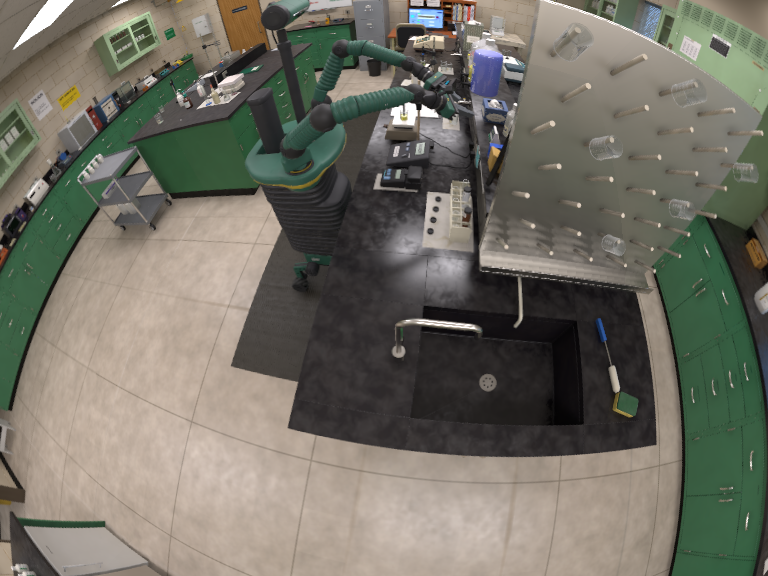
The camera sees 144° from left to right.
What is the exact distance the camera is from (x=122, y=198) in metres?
2.298

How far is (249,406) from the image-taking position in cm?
176.1

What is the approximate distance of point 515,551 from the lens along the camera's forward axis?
3.958 ft

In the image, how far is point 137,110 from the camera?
3.255 metres

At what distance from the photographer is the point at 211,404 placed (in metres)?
1.764

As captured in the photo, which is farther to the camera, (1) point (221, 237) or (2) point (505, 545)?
(1) point (221, 237)

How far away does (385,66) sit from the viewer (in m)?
4.272

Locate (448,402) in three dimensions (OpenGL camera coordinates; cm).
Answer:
(24.2, -43.0, -108.0)

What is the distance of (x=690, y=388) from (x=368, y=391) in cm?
239.0

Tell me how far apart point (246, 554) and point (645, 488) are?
2.673 meters

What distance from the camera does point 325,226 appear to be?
5.332 feet

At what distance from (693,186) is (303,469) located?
2.228 m

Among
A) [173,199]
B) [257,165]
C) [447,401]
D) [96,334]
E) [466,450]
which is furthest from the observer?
[173,199]

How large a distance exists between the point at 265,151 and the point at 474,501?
218.9 cm

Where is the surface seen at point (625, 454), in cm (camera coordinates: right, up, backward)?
(163.5, -112.7, -139.9)

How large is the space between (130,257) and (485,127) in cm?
349.5

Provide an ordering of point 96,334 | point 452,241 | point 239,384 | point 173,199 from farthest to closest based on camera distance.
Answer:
1. point 173,199
2. point 96,334
3. point 239,384
4. point 452,241

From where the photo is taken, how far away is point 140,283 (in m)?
2.329

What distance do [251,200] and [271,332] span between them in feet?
4.833

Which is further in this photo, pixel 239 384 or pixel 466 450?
pixel 239 384

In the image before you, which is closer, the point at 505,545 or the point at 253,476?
the point at 505,545

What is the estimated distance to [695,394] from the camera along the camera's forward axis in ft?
4.224

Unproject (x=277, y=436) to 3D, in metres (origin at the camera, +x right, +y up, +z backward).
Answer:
(-0.657, -0.916, -1.662)
